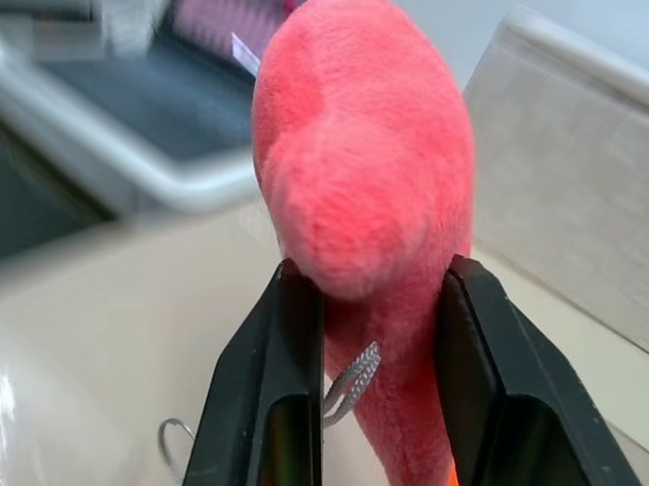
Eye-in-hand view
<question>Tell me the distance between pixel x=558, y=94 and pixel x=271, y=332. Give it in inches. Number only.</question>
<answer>14.9</answer>
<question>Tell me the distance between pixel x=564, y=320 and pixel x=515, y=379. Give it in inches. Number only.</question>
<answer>16.2</answer>
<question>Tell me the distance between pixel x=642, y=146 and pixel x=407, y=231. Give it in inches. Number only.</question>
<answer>14.7</answer>
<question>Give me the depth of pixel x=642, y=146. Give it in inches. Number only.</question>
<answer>13.7</answer>
